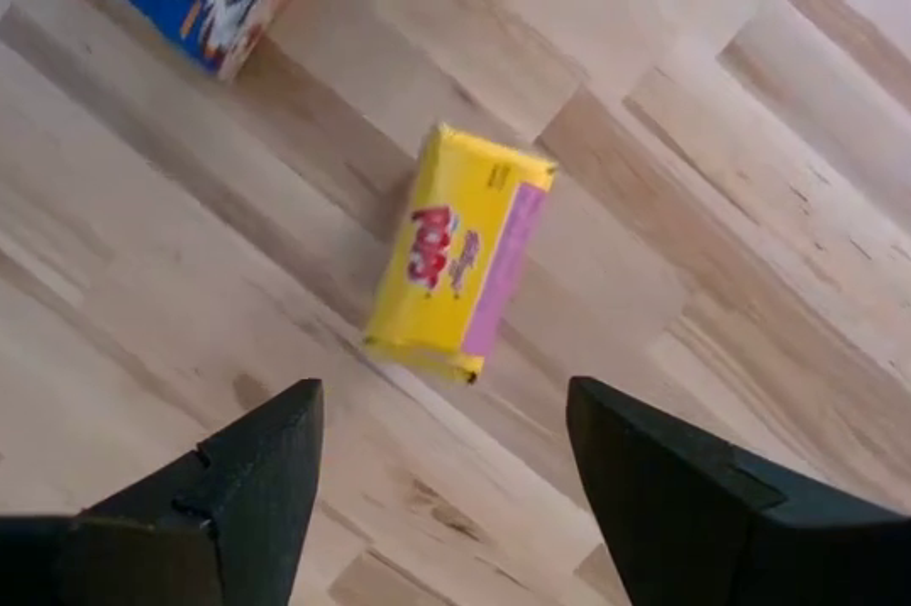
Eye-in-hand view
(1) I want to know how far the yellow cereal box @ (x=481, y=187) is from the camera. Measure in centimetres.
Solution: I'd estimate 16.1 centimetres.
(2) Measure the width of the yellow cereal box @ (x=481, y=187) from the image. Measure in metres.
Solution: 0.038 metres wide.
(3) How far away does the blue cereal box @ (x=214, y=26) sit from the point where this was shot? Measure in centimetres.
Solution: Somewhere near 23.2 centimetres.
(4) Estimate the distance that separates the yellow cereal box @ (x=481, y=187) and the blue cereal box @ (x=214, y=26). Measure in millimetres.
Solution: They're about 151 millimetres apart.
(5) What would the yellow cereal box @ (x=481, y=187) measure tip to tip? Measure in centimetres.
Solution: It comes to about 7.0 centimetres.
